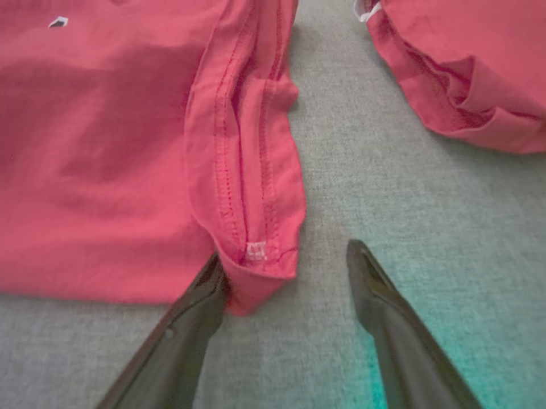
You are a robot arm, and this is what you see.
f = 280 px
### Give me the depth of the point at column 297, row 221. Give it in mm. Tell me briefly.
It's 102 millimeters away.

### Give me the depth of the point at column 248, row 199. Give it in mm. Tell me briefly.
It's 107 millimeters away.

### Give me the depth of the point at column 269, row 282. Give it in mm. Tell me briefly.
It's 88 millimeters away.

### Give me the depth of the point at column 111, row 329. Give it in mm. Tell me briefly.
It's 86 millimeters away.

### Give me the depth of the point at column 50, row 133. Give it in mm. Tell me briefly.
It's 112 millimeters away.

